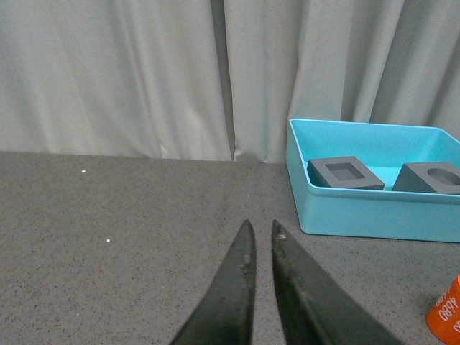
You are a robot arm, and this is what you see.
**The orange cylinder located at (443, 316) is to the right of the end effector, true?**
yes

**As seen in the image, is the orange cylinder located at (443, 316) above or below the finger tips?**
below

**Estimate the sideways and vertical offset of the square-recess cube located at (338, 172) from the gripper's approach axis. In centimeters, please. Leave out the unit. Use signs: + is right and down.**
[17.7, 17.3]

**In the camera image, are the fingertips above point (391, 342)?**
yes

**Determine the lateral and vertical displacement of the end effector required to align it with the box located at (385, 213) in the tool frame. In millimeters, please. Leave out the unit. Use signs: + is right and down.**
[224, 194]

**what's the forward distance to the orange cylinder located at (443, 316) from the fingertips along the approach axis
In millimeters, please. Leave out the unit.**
124

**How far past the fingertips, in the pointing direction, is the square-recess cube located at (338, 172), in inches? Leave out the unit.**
13.9

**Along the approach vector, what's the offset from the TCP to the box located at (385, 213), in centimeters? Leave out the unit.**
26.3

